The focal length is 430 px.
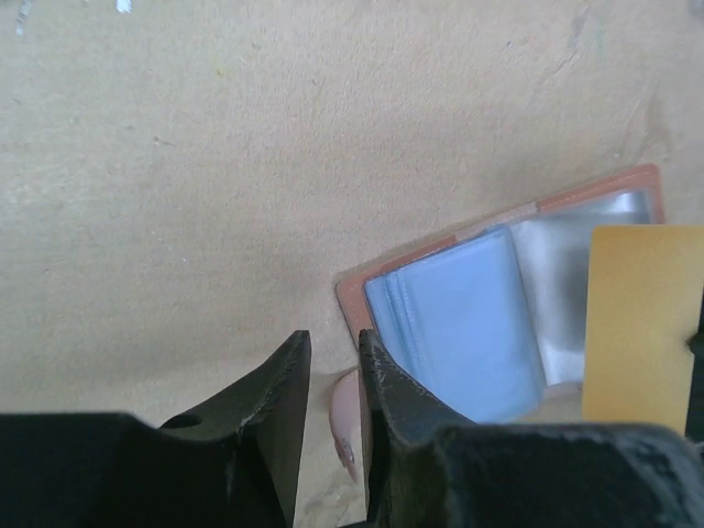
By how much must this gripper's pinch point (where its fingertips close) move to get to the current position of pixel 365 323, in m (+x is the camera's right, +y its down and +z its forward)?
(0.012, 0.000, 0.042)

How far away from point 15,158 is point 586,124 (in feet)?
0.777

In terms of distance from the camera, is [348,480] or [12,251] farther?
[348,480]

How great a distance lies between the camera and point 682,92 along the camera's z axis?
0.215m

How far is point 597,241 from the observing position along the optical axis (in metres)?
0.156

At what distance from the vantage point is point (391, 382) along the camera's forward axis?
0.311 ft

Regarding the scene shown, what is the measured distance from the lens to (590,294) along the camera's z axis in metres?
0.163

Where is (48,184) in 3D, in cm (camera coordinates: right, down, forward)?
(-10.9, -2.9, 14.9)

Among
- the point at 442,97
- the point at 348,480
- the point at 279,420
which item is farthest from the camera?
the point at 348,480

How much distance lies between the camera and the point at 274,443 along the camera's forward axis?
8.1 cm

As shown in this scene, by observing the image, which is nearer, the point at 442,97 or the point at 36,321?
the point at 36,321

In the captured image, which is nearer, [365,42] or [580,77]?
[365,42]

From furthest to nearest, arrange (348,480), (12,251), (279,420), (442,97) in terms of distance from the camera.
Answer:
(348,480), (442,97), (12,251), (279,420)

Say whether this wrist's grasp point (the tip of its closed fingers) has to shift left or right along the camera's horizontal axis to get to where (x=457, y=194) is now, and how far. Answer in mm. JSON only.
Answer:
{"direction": "right", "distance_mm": 53}

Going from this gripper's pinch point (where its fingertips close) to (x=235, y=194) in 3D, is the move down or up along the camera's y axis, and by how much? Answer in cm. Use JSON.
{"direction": "up", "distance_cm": 5.3}

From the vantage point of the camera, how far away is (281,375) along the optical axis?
99mm

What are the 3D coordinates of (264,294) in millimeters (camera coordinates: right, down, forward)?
(-38, 11, 177)

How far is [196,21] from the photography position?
0.497 feet

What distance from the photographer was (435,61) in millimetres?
178

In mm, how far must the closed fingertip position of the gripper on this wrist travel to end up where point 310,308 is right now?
38

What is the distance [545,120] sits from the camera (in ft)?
0.647

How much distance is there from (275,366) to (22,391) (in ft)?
0.396

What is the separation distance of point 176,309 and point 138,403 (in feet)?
0.138

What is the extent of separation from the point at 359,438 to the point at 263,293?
3.36 inches

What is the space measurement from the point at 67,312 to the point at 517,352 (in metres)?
0.197

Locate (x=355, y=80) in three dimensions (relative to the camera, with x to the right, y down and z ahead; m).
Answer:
(-0.001, -0.075, 0.171)

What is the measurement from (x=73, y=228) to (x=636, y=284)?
0.205 metres
